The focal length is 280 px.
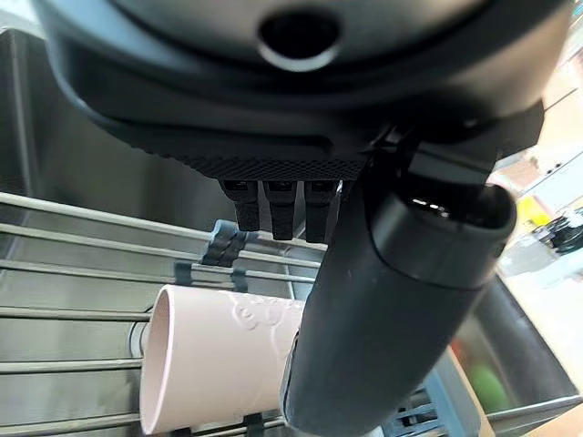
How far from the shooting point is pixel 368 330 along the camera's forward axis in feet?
0.23

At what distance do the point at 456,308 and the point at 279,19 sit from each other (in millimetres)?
65

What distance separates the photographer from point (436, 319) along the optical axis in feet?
0.21

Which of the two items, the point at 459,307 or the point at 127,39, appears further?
the point at 459,307

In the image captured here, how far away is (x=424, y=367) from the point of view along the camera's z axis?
7.4 centimetres

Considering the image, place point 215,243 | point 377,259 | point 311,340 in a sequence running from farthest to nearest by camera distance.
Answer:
point 215,243 > point 311,340 > point 377,259

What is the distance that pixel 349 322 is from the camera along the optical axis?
7.2 centimetres

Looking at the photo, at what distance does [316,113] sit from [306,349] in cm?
7.1

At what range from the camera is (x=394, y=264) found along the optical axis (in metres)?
0.06

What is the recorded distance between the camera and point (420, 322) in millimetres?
64

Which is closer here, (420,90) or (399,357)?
(420,90)

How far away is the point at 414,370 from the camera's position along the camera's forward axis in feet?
0.25

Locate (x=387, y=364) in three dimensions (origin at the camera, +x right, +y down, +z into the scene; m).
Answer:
(0.023, 0.037, 0.076)

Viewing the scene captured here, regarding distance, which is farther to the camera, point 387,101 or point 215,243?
point 215,243

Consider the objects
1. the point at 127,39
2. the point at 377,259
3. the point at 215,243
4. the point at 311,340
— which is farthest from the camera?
the point at 215,243

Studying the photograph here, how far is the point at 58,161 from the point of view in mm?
318

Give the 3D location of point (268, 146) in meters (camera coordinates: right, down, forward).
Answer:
(-0.008, -0.019, 0.063)

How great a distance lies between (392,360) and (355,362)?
1.0cm

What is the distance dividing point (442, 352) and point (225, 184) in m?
0.09

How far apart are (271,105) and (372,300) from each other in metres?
0.05

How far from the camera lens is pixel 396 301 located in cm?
6.3

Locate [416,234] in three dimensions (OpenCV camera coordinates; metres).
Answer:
(0.022, 0.001, 0.055)
